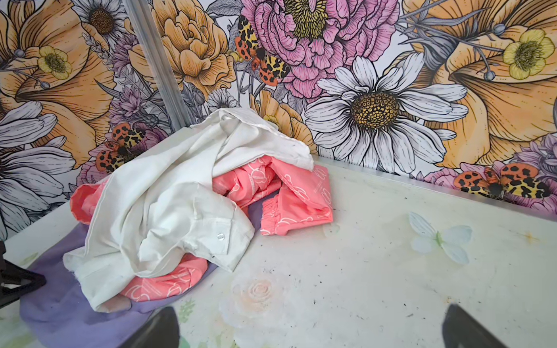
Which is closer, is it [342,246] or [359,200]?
[342,246]

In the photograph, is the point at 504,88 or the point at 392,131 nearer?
the point at 504,88

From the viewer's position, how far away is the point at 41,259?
1.757 feet

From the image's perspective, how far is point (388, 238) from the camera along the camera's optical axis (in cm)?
44.9

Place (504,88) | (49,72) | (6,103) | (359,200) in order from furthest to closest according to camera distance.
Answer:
1. (49,72)
2. (6,103)
3. (359,200)
4. (504,88)

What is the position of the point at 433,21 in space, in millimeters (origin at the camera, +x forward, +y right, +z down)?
(398, 251, -230)

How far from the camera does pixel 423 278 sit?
1.265ft

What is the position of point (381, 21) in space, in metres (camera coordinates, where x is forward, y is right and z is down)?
(0.442, 0.183, -0.250)

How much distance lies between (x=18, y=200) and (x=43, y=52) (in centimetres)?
30.8

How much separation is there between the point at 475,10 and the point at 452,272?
1.222 feet

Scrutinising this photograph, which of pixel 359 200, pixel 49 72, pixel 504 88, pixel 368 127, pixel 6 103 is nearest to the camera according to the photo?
pixel 504 88

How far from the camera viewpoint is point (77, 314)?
42.3 cm

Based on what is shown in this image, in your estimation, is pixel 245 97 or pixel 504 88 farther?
pixel 245 97

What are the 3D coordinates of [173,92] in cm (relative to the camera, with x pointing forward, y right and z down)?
(87.5, -32.1, -24.0)

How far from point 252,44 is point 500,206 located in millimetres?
613

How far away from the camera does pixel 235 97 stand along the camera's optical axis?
29.87 inches

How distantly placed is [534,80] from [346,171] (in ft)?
1.178

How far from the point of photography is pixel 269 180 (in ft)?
1.680

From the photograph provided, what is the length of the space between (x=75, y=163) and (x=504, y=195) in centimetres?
98.3

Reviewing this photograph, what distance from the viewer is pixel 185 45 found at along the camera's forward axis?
29.57 inches

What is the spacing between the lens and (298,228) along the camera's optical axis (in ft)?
1.561

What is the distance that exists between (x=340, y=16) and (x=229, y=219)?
0.396 metres

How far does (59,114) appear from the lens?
680 millimetres
